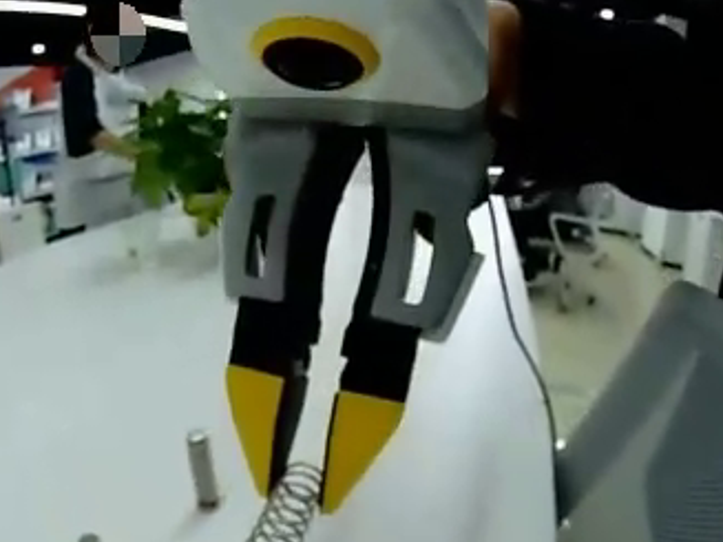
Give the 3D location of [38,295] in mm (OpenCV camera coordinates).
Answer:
(-566, 23, 689)

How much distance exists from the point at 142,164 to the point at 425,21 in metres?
0.793

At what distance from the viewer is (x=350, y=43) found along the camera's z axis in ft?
0.298

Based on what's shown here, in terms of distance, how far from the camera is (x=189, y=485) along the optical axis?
0.277 meters

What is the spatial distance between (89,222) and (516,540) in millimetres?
1589

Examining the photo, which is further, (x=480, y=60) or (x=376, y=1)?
(x=480, y=60)

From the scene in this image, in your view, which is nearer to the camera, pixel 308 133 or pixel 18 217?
pixel 308 133

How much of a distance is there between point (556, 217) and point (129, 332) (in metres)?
2.908

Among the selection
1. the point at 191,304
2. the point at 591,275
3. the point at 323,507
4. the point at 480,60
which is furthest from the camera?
the point at 591,275

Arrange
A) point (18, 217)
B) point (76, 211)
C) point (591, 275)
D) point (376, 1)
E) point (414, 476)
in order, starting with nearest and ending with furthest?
point (376, 1) → point (414, 476) → point (76, 211) → point (18, 217) → point (591, 275)

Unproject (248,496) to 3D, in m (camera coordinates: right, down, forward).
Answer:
(-0.071, 0.146, 0.272)

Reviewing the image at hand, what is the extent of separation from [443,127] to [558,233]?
10.527 ft

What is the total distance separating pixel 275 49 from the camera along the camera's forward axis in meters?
0.095

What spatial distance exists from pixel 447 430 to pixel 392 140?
273mm

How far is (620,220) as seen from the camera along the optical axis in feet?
14.739

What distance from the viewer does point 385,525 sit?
0.254 m

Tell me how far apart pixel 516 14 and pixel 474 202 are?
0.114 meters

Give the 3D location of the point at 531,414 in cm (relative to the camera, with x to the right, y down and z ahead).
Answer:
(14.9, 11.6, 37.0)

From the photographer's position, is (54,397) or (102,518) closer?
(102,518)

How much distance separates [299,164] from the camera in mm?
146

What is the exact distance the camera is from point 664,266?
12.534 feet

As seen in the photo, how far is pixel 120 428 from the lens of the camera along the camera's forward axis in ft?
1.102

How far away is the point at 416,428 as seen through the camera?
0.354 meters
